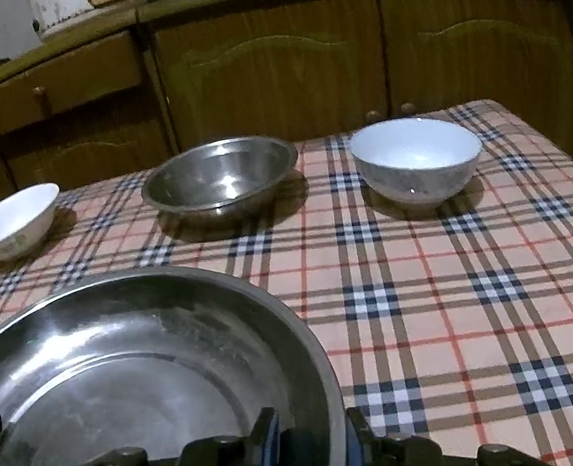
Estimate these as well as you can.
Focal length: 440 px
Check if the surface at (401, 74) is closer to camera than the surface at (499, 194). Write 1 for yes and 0 for no.
Answer:
0
What distance separates the surface at (154, 444) from the camera? Use millimeters. Leave out the unit.
Answer:
173
For this image, determine the depth of the surface at (36, 252). Use millimeters. Leave out the unit.
Answer:
509
